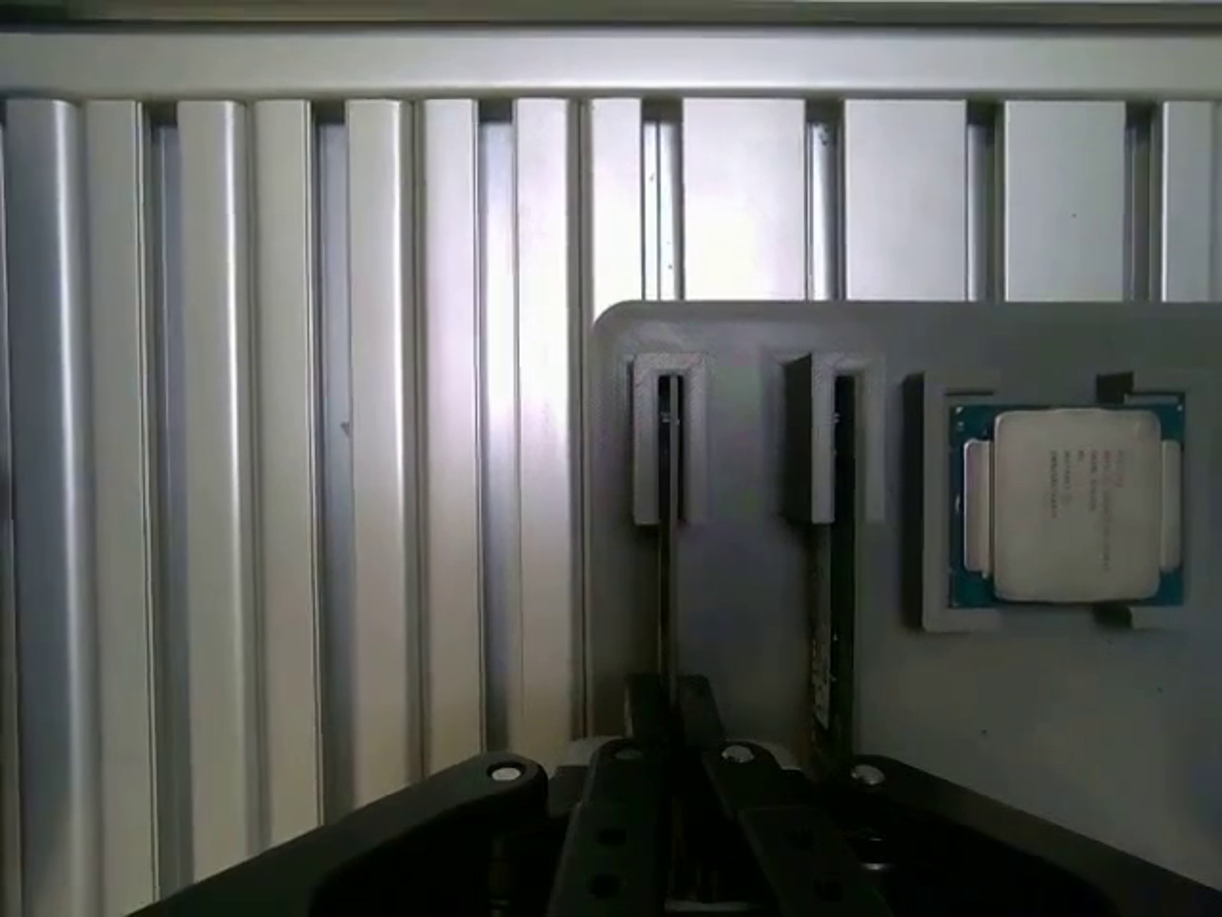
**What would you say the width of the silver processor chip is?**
My estimate is 1.5 in.

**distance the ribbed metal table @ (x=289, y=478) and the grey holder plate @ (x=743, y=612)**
Around 4.5 in, point to point.

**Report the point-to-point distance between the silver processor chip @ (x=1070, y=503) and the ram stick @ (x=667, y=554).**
I get 3.5 in.

